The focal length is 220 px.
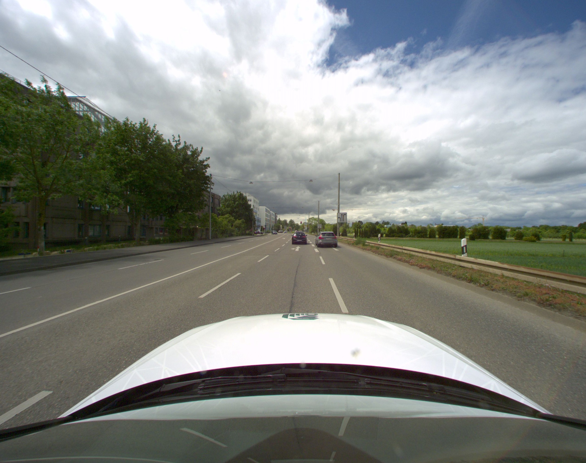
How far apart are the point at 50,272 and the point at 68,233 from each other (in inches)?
973

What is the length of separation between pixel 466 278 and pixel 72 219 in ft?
125

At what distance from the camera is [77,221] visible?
2717 cm

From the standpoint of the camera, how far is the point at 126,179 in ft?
71.2

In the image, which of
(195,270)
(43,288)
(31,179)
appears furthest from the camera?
(31,179)

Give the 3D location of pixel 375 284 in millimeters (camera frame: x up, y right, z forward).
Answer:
(-1492, 2208, 6163)

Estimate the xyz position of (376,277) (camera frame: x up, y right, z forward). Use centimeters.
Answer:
(-149, 258, 708)

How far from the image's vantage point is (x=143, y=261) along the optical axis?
11713 millimetres

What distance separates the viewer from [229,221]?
48422mm

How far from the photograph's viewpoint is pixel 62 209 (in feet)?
83.5

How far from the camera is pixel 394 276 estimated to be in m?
7.07

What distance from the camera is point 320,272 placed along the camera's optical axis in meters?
7.97

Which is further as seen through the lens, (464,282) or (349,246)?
(349,246)

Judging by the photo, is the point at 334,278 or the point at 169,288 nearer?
the point at 169,288

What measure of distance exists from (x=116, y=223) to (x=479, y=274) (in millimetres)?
42025

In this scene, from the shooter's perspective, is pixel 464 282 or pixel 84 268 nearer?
pixel 464 282

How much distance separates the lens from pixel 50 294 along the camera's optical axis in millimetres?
5575

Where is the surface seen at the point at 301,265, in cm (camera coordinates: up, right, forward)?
(-154, 18, 979)

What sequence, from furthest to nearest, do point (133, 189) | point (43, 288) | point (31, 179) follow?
point (133, 189) → point (31, 179) → point (43, 288)

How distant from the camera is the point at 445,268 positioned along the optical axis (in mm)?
6960

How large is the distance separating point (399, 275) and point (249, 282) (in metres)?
4.84

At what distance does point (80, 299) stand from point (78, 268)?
632 cm

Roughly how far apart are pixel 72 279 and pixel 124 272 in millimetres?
1417
